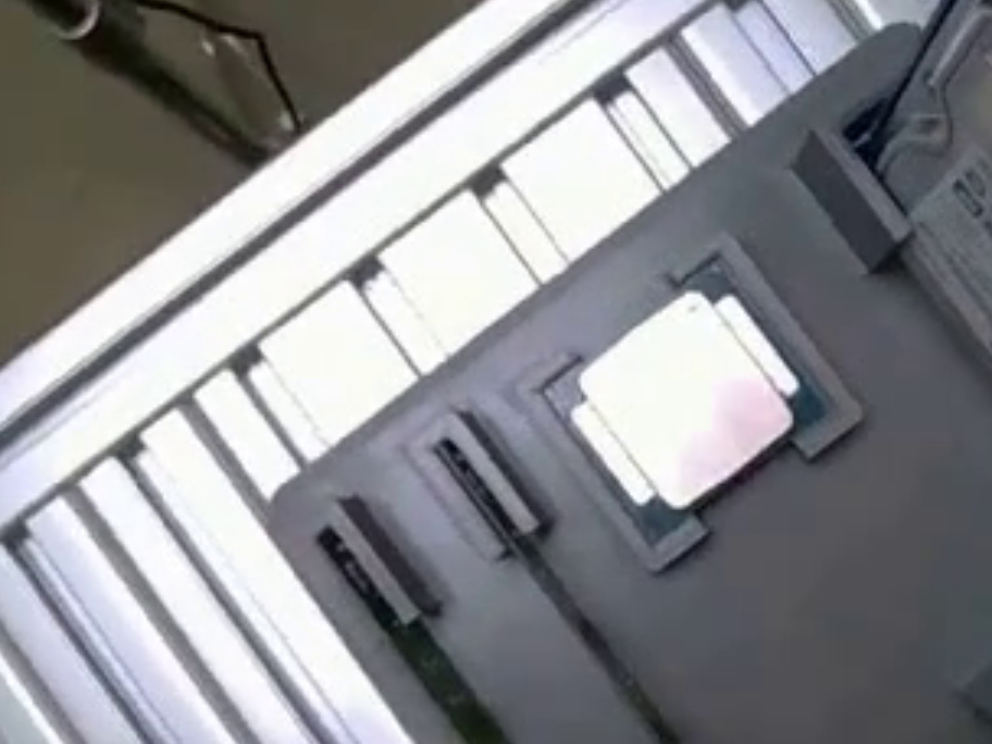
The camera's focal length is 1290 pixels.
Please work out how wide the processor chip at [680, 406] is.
About 0.050 meters.
